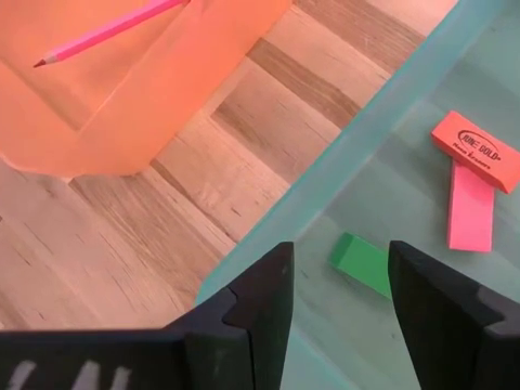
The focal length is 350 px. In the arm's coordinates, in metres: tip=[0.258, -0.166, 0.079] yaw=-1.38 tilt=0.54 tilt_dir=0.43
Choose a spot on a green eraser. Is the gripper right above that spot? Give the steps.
Green eraser: pixel (362, 265)
Going straight down, the gripper lands at: (352, 254)
Offset right in the image ≈ 0.005 m
Offset up in the image ≈ -0.006 m
Image right, in the arm's axes = (cos(yaw), sin(yaw)) = (cos(-1.38), sin(-1.38)) = (0.190, -0.982)
Image up, in the arm's axes = (-sin(yaw), cos(yaw)) = (0.982, 0.190)
Move = offset right × image right + offset up × image up = 0.005 × (0.190, -0.982) + (-0.006) × (0.982, 0.190) = (-0.005, -0.006) m
Target = tip + move = (0.258, -0.166) + (-0.005, -0.006) = (0.253, -0.172) m
Length of the move = √((-0.005)² + (-0.006)²) = 0.008 m
Lined up (within 0.02 m)? 0.008 < 0.02, so yes
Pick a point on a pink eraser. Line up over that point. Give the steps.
Pink eraser: pixel (469, 208)
Going straight down, the gripper lands at: (352, 254)
Offset right in the image ≈ 0.061 m
Offset up in the image ≈ 0.024 m
Image right, in the arm's axes = (cos(yaw), sin(yaw)) = (cos(-1.38), sin(-1.38)) = (0.190, -0.982)
Image up, in the arm's axes = (-sin(yaw), cos(yaw)) = (0.982, 0.190)
Move = offset right × image right + offset up × image up = 0.061 × (0.190, -0.982) + 0.024 × (0.982, 0.190) = (0.035, -0.055) m
Target = tip + move = (0.258, -0.166) + (0.035, -0.055) = (0.293, -0.221) m
Length of the move = √(0.035² + (-0.055)²) = 0.065 m
Lined up already (within 0.02 m)? 0.065 ≥ 0.02, so no
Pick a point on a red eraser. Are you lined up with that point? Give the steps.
Red eraser: pixel (482, 152)
Going straight down, the gripper lands at: (352, 254)
Offset right in the image ≈ 0.067 m
Offset up in the image ≈ 0.053 m
Image right, in the arm's axes = (cos(yaw), sin(yaw)) = (cos(-1.38), sin(-1.38)) = (0.190, -0.982)
Image up, in the arm's axes = (-sin(yaw), cos(yaw)) = (0.982, 0.190)
Move = offset right × image right + offset up × image up = 0.067 × (0.190, -0.982) + 0.053 × (0.982, 0.190) = (0.065, -0.056) m
Target = tip + move = (0.258, -0.166) + (0.065, -0.056) = (0.323, -0.222) m
Length of the move = √(0.065² + (-0.056)²) = 0.086 m
Lined up (within 0.02 m)? 0.086 ≥ 0.02, so no
